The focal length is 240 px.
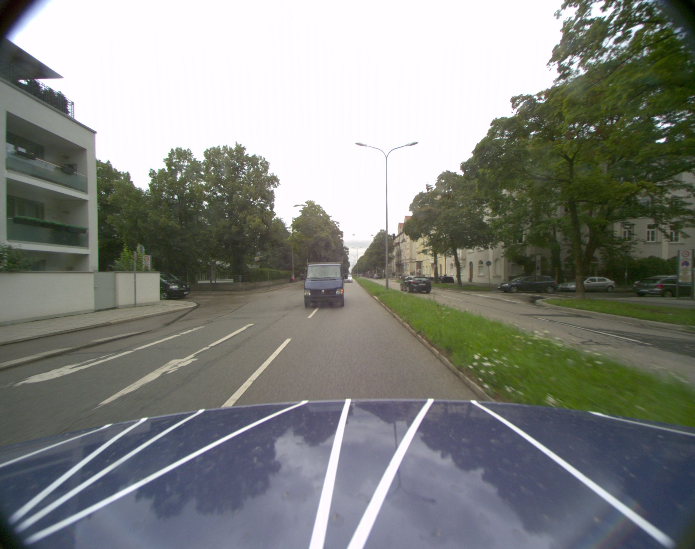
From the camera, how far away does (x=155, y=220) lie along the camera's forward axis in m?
19.0

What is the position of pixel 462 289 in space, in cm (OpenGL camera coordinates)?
(1180, -128, -2533)

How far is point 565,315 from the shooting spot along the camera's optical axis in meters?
10.7

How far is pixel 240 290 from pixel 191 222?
27.9 ft

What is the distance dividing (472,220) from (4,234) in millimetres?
28582

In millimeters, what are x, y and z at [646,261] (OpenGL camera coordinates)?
(31308, 1655, -25674)

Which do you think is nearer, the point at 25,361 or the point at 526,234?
the point at 25,361

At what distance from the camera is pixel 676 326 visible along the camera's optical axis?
24.7ft

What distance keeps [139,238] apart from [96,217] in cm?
875

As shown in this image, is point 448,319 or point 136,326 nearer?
point 448,319

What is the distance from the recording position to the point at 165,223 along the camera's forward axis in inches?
761

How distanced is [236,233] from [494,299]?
2053cm

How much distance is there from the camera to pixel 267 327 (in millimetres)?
7911

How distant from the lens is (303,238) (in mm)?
32415

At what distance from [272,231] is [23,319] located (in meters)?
14.7

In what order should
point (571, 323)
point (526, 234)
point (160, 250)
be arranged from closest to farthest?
point (571, 323) → point (160, 250) → point (526, 234)

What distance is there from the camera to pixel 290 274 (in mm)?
42456

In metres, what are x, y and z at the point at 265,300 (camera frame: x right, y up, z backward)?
(-5.63, -1.57, -16.40)

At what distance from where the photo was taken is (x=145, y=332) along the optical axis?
8.37 metres

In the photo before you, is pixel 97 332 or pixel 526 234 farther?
pixel 526 234

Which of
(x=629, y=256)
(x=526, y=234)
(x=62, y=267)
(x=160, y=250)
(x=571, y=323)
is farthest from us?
(x=629, y=256)

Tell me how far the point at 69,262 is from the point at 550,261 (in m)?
41.5

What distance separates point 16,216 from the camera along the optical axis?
11.4 metres
